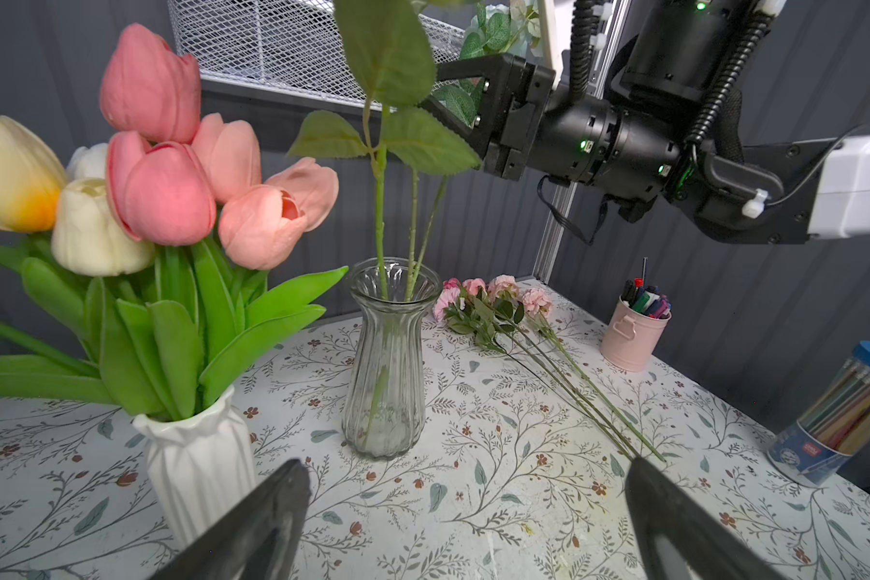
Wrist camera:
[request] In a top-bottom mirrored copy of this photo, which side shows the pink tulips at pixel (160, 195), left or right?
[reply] left
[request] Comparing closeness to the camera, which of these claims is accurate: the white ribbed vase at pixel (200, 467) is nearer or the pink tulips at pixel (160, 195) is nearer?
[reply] the pink tulips is nearer
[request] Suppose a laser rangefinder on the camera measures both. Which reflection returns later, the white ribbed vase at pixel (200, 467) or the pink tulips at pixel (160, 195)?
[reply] the white ribbed vase
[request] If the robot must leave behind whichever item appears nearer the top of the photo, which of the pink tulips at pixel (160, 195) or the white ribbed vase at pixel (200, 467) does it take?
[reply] the white ribbed vase
